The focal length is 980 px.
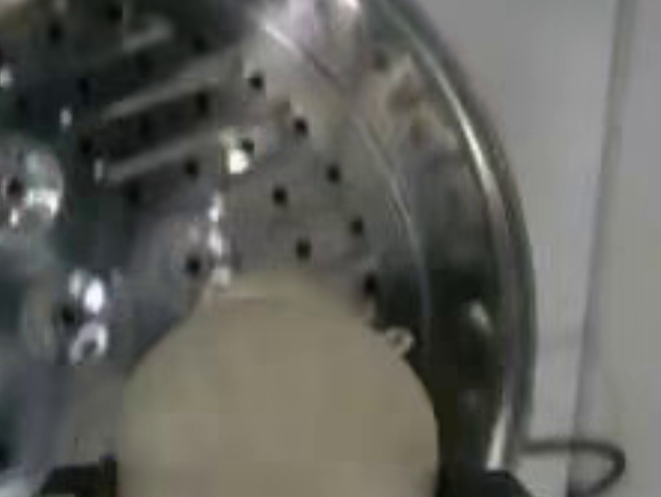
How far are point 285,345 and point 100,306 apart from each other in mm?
141

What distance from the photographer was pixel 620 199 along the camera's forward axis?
60.7 centimetres

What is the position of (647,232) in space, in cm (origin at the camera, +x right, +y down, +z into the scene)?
(18.6, -1.0, 60.5)

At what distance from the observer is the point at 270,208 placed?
381mm

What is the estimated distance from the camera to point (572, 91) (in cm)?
62.2

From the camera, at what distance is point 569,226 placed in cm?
60.2

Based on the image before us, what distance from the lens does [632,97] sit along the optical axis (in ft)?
2.05

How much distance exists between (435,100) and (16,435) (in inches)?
7.35

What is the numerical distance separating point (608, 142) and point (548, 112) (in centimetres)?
4.2

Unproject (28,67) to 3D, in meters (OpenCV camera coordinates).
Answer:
(-0.116, -0.069, 0.364)

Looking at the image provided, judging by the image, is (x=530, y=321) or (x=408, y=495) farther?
(x=530, y=321)

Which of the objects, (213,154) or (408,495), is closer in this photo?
(408,495)

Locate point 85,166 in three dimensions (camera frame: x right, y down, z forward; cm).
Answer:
(-9.3, -3.1, 36.3)

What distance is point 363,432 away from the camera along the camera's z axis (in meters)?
0.23

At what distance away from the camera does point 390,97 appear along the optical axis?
356 millimetres

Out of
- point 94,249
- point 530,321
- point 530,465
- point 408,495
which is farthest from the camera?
point 530,465

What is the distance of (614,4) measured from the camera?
0.64 meters

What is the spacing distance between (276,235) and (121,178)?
6.4 cm

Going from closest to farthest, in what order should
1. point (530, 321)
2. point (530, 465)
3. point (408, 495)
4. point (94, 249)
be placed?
point (408, 495)
point (530, 321)
point (94, 249)
point (530, 465)

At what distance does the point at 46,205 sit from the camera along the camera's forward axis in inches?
14.03

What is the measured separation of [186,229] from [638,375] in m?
0.33

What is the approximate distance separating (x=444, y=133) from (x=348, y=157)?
0.221ft
